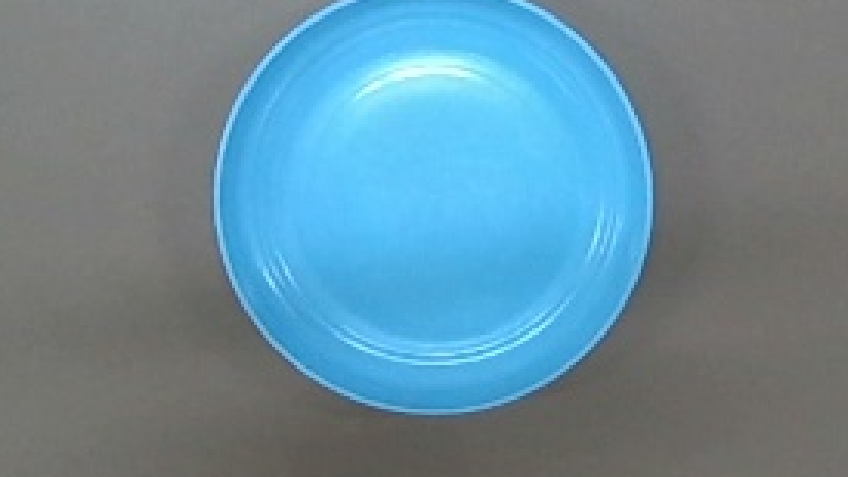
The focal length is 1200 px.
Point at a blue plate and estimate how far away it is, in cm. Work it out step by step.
Position in the image: (431, 175)
Edge pixels: (281, 350), (588, 43)
Size in pixels = √((588 - 281)² + (350 - 43)²) = 434 px
Physical size ≈ 19.7 cm
Depth = focal length · physical size / size in pixels = 1200 · 19.7 / 434 = 54.5 cm
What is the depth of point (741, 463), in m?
0.59
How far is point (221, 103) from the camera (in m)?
0.56
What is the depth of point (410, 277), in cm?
56.3
